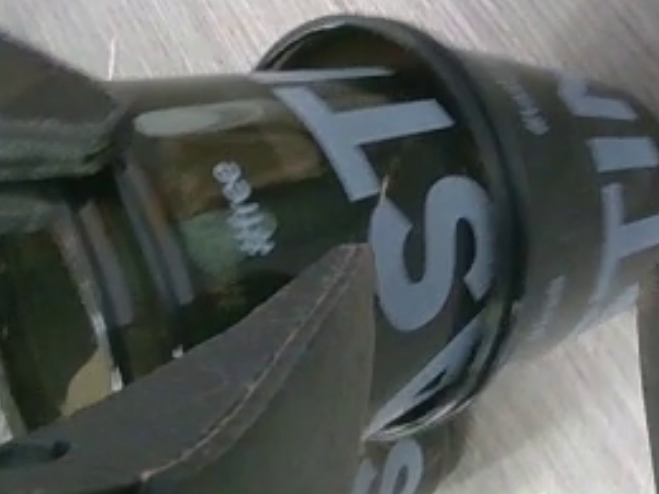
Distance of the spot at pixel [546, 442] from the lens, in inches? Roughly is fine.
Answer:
about 12 inches
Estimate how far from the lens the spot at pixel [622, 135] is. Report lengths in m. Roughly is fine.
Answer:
about 0.21 metres
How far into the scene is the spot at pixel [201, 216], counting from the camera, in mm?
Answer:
about 145 millimetres
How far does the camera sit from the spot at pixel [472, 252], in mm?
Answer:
about 173 millimetres
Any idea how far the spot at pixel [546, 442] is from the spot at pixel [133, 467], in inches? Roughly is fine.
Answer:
about 10 inches
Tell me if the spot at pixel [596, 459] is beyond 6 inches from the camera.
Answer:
yes
